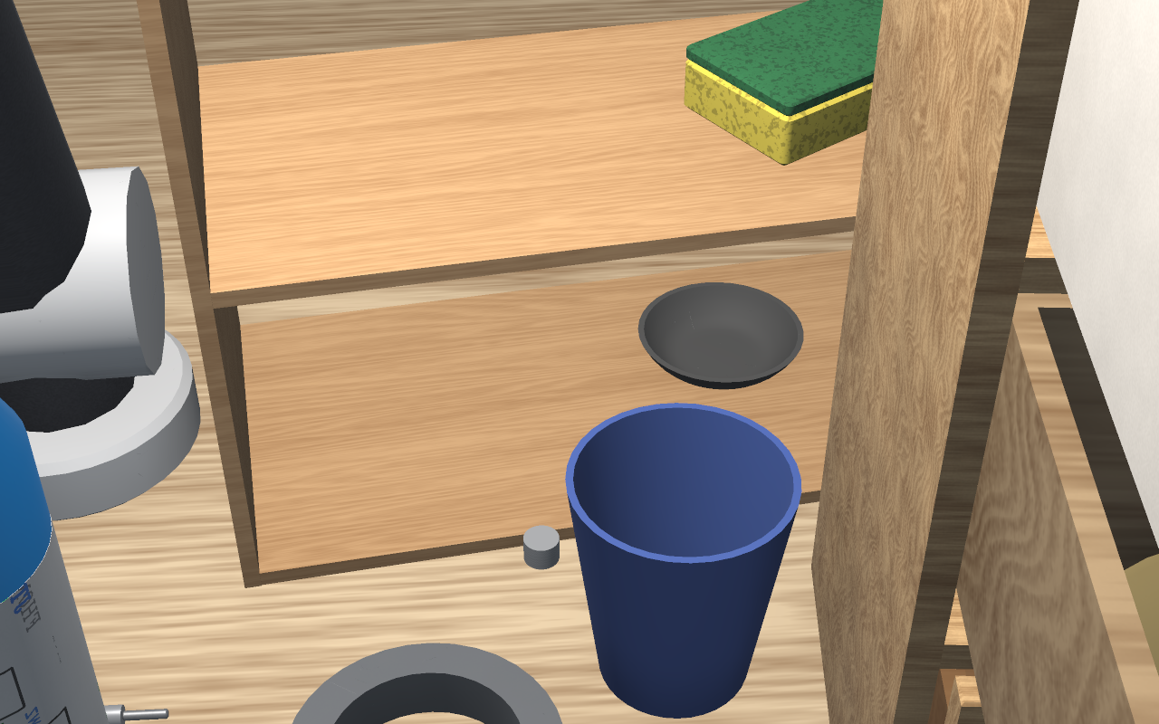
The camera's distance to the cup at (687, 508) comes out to 67.0cm.
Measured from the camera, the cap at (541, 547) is 71.1cm away.
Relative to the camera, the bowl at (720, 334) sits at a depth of 83.4cm.
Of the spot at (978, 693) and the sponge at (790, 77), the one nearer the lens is the spot at (978, 693).
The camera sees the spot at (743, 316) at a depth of 83.8cm.
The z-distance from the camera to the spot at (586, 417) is 78.8cm.
